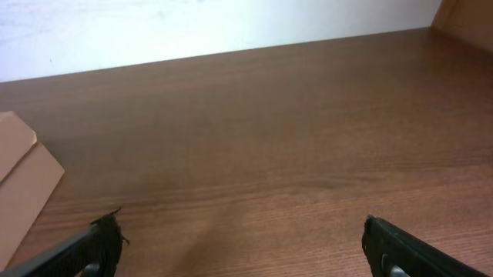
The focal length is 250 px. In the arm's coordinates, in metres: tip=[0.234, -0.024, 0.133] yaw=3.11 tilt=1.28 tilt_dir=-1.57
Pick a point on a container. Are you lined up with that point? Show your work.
Container: at (18, 188)
Going straight down, the gripper lands: below the image
Error right in the image ~ -0.247 m
Error up in the image ~ 0.109 m
Image right, in the arm's axes = (cos(yaw), sin(yaw)) = (cos(3.11), sin(3.11)) = (-1.000, 0.032)
Image up, in the arm's axes = (-sin(yaw), cos(yaw)) = (-0.032, -1.000)
Move = error right * image right + error up * image up = -0.247 * (-1.000, 0.032) + 0.109 * (-0.032, -1.000) = (0.244, -0.117) m
Target = tip + move = (0.234, -0.024) + (0.244, -0.117) = (0.478, -0.141) m
Distance to move = sqrt(0.244**2 + (-0.117)**2) = 0.271 m
Lined up (within 0.02 m)? 0.271 >= 0.02, so no
